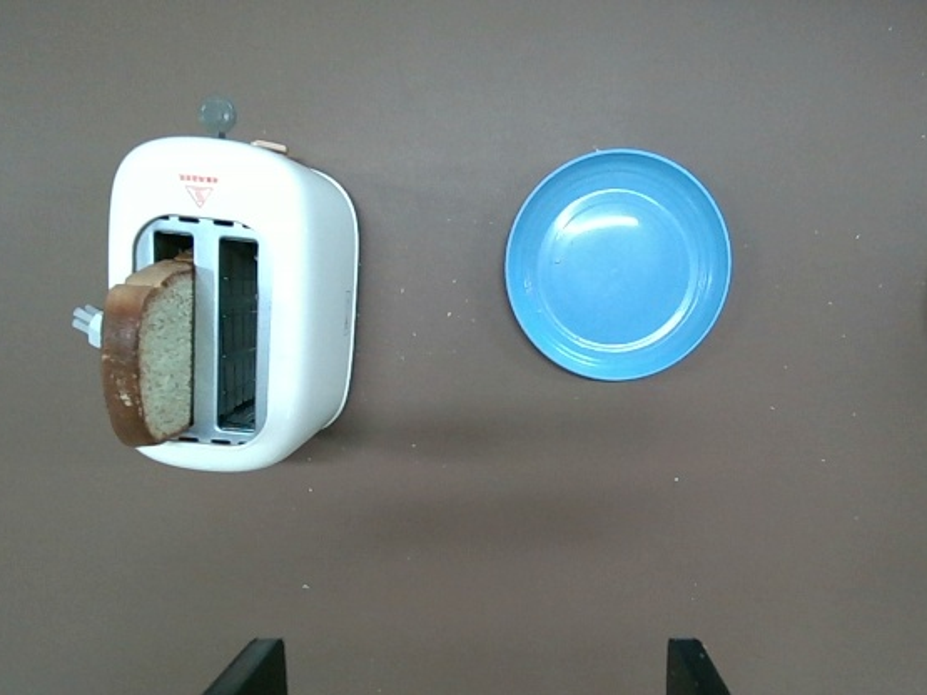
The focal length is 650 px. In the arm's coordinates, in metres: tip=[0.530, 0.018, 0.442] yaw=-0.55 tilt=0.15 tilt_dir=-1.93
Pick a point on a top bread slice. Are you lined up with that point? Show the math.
Top bread slice: at (149, 313)
Spot straight below the gripper: (495, 363)
Error right in the image ≈ -0.193 m
Error up in the image ≈ 0.070 m
Image right, in the arm's axes = (cos(yaw), sin(yaw)) = (cos(-0.55), sin(-0.55)) = (0.853, -0.523)
Image up, in the arm's axes = (-sin(yaw), cos(yaw)) = (0.523, 0.853)
Move = error right · image right + error up · image up = -0.193 · (0.853, -0.523) + 0.070 · (0.523, 0.853) = (-0.128, 0.161) m
Goal = tip + move = (0.530, 0.018) + (-0.128, 0.161) = (0.402, 0.179) m
Length of the move = √((-0.128)² + 0.161²) = 0.206 m
Lined up (within 0.02 m)? 0.206 ≥ 0.02, so no
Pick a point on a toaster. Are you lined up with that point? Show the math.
Toaster: at (268, 226)
Spot straight below the gripper: (495, 363)
Error right in the image ≈ -0.142 m
Error up in the image ≈ 0.119 m
Image right, in the arm's axes = (cos(yaw), sin(yaw)) = (cos(-0.55), sin(-0.55)) = (0.853, -0.523)
Image up, in the arm's axes = (-sin(yaw), cos(yaw)) = (0.523, 0.853)
Move = error right · image right + error up · image up = -0.142 · (0.853, -0.523) + 0.119 · (0.523, 0.853) = (-0.059, 0.176) m
Goal = tip + move = (0.530, 0.018) + (-0.059, 0.176) = (0.471, 0.194) m
Length of the move = √((-0.059)² + 0.176²) = 0.186 m
Lined up (within 0.02 m)? 0.186 ≥ 0.02, so no
